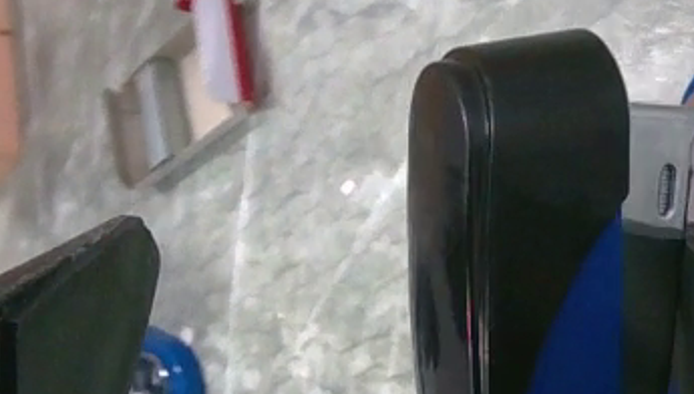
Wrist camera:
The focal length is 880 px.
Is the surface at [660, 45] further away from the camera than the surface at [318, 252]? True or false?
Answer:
False
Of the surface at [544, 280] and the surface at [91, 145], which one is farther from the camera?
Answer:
The surface at [91, 145]
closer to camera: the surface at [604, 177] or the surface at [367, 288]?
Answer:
The surface at [604, 177]
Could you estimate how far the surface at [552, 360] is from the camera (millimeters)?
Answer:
~116 mm
